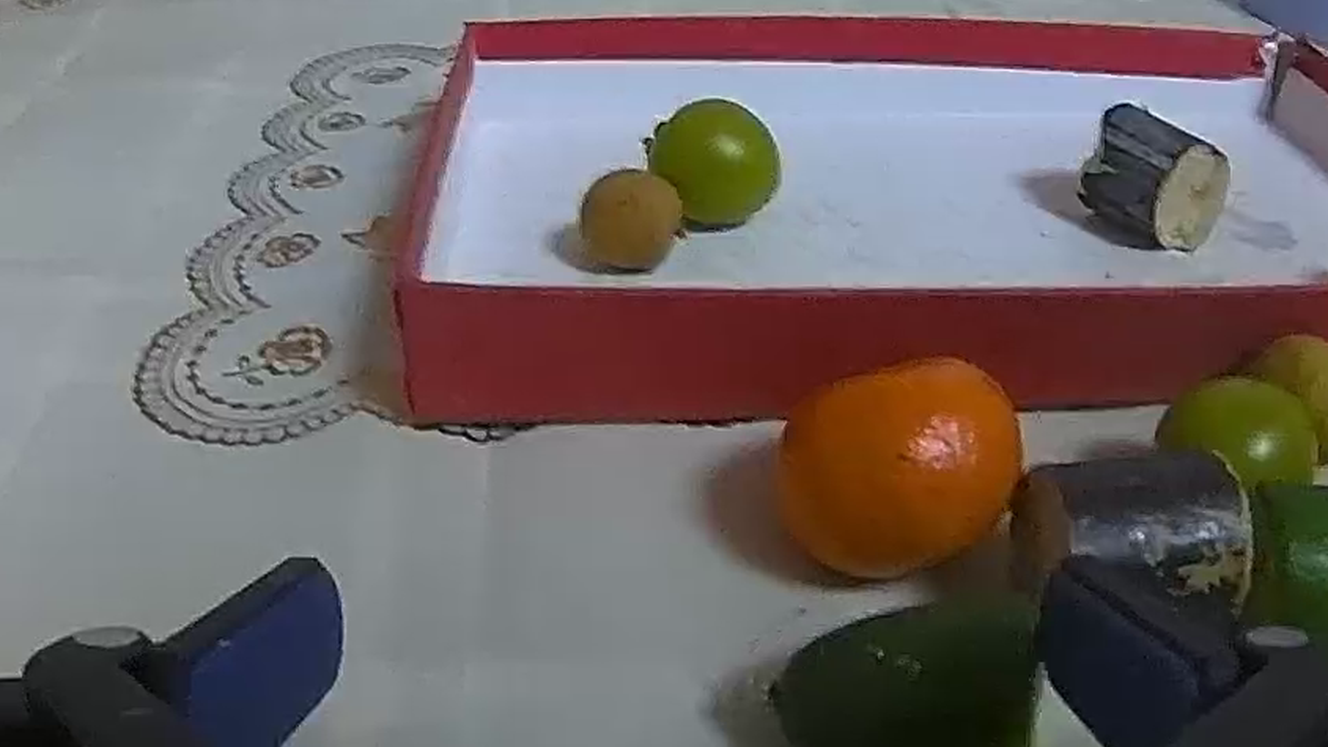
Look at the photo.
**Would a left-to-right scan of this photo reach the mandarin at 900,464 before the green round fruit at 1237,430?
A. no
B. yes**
B

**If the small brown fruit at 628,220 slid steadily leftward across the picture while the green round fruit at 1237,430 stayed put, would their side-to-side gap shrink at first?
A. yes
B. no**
B

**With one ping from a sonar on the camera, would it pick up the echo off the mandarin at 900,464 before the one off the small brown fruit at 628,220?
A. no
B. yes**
B

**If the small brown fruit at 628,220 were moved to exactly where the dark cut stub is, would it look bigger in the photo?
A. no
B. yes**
B

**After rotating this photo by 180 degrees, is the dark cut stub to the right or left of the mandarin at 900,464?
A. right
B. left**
B

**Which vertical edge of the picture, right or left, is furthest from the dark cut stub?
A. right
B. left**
B

